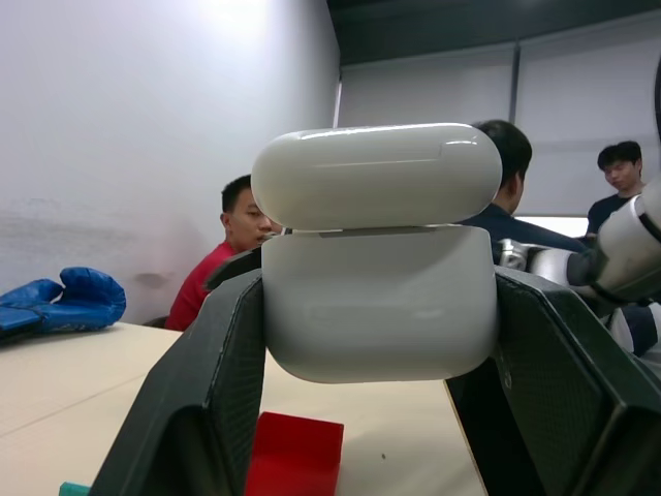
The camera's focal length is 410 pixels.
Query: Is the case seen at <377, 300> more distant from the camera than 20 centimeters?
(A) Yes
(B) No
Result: (B) No
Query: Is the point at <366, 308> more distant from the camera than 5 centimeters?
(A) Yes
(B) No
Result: (A) Yes
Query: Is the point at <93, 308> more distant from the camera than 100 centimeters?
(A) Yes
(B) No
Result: (B) No
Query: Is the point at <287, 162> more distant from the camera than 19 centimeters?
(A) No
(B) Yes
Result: (A) No
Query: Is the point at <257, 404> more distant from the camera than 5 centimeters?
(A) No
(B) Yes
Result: (B) Yes
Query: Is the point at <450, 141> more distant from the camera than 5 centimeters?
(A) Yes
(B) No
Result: (A) Yes
